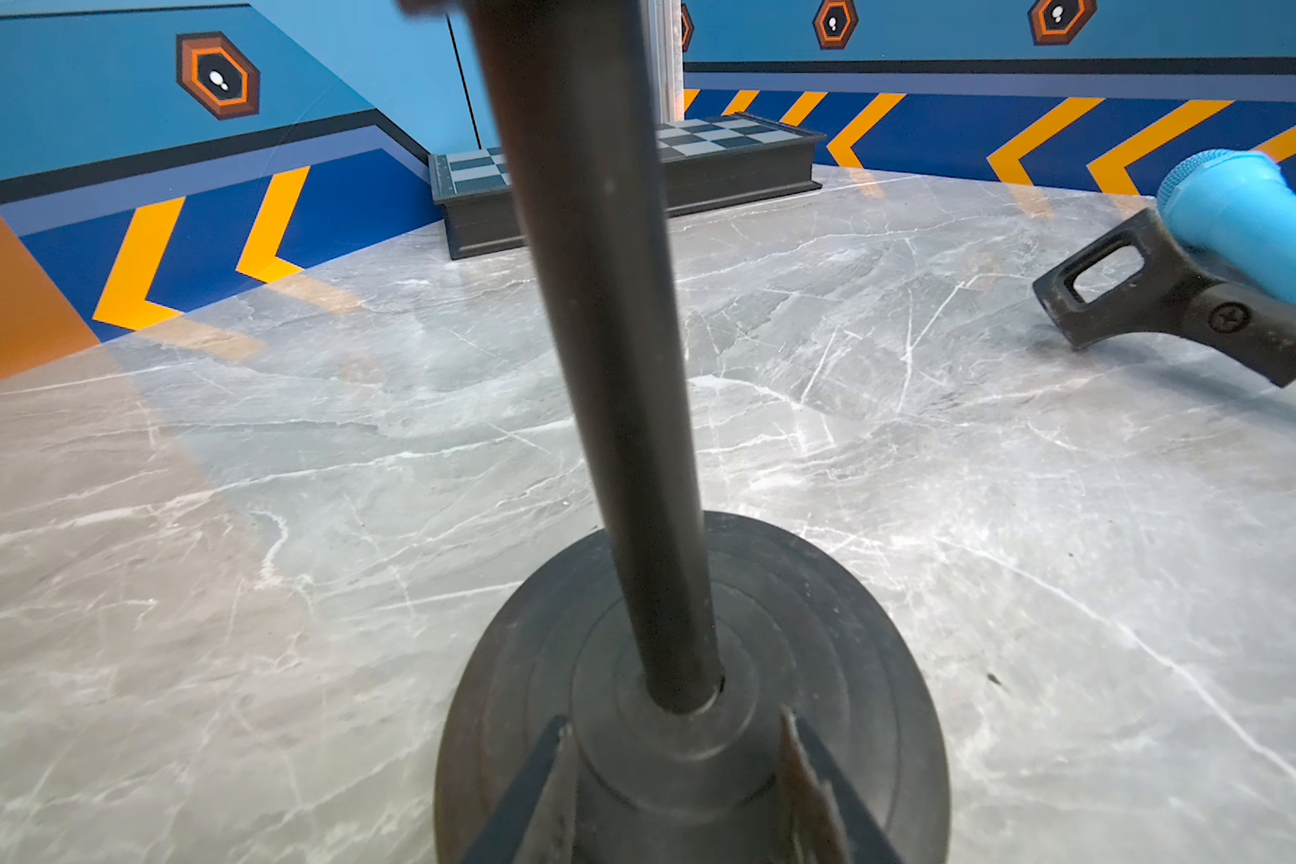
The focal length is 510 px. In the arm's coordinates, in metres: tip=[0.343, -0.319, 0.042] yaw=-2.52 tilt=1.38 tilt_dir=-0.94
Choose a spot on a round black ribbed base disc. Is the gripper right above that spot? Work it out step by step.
Round black ribbed base disc: pixel (676, 780)
Where the gripper would land: (680, 746)
Gap right in the picture ≈ -0.001 m
Gap up in the picture ≈ -0.005 m
Picture right, in the arm's axes = (cos(yaw), sin(yaw)) = (cos(-2.52), sin(-2.52)) = (-0.813, -0.582)
Picture up, in the arm's axes = (-sin(yaw), cos(yaw)) = (0.582, -0.813)
Move = gap right · picture right + gap up · picture up = -0.001 · (-0.813, -0.582) + (-0.005) · (0.582, -0.813) = (-0.002, 0.005) m
Target = tip + move = (0.343, -0.319) + (-0.002, 0.005) = (0.341, -0.314) m
Distance to move = √((-0.002)² + 0.005²) = 0.005 m
Lined up (within 0.02 m)? 0.005 < 0.02, so yes
